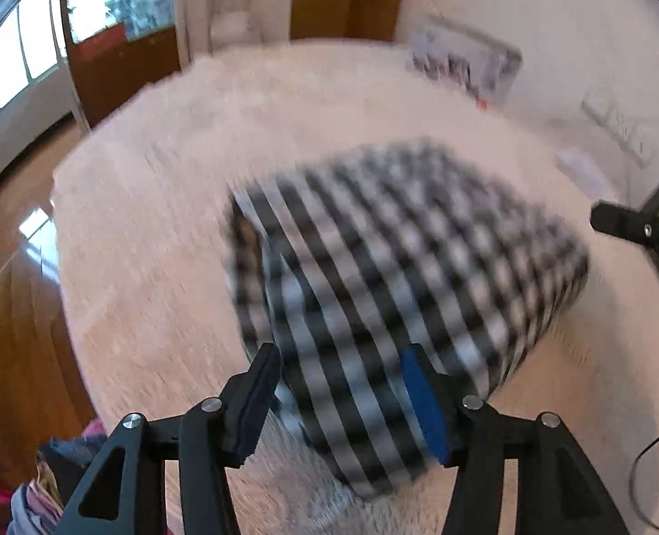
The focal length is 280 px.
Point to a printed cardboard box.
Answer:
(466,68)

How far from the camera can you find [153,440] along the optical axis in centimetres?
5.9

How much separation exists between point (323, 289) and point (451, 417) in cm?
9.5

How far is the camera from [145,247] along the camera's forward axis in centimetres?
18.7

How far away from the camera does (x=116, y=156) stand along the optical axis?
26.2 centimetres

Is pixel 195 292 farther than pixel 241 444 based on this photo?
Yes

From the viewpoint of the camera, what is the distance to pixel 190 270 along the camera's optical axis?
17.8 cm

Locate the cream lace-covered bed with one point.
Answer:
(168,223)

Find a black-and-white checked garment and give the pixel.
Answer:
(402, 269)

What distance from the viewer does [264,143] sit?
258mm

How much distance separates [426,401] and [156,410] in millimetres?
143

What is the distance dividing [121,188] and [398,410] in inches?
12.21

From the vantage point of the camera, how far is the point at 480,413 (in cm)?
6.4

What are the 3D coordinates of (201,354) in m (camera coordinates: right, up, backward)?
(-0.074, -0.049, -0.146)

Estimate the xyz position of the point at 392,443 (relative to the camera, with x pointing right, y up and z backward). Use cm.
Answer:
(2.8, -7.9, -10.8)

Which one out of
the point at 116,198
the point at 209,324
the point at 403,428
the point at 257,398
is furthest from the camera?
the point at 116,198

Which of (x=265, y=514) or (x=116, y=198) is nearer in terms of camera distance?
(x=265, y=514)

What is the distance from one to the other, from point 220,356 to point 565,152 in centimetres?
50.2

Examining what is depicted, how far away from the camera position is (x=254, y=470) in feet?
0.37

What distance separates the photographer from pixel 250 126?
0.911 feet
